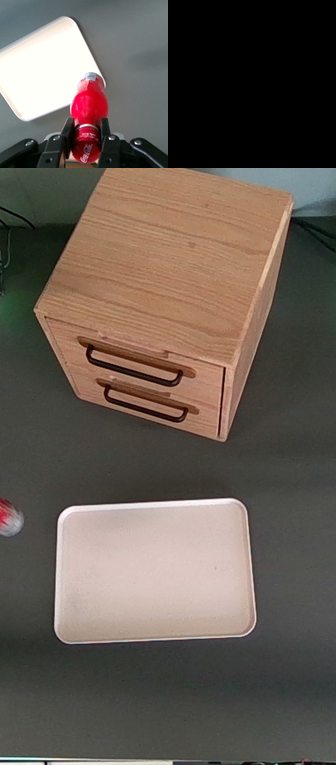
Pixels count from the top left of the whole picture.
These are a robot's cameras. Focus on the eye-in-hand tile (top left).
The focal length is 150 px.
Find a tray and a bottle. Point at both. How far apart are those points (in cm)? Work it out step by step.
Tray: pixel (4, 82), depth ≈ 54.5 cm
Bottle: pixel (88, 106), depth ≈ 16.0 cm
Offset in the image plane ≈ 32.7 cm
Depth offset = 54.5 - 16.0 = 38.5 cm
Straight-line distance = √(offset in the image plane² + depth offset²) = √(32.7² + 38.5²) = 50.5 cm
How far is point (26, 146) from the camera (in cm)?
10.1
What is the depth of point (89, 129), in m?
0.133
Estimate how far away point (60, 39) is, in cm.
47.8
